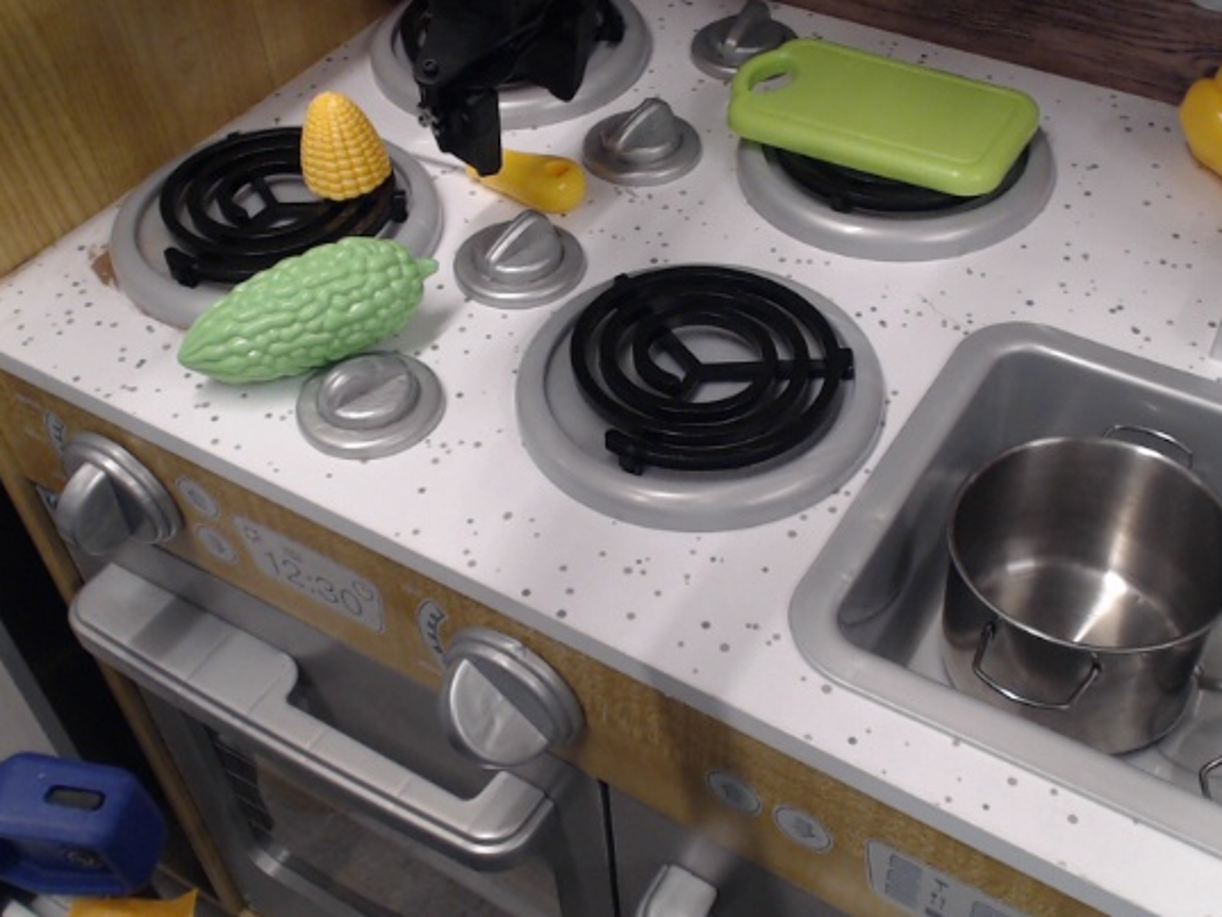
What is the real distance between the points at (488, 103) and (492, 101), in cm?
0.3
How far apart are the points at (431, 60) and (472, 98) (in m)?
0.02
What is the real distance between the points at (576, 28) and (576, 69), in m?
0.02
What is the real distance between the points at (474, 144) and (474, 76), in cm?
2.5
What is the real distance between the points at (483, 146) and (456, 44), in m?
0.04
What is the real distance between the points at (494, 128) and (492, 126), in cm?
0.3
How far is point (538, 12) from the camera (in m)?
0.52
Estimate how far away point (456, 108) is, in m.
0.52
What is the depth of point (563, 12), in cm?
55.1
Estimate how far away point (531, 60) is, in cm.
58.7
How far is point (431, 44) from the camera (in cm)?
50.8
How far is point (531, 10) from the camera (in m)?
0.52
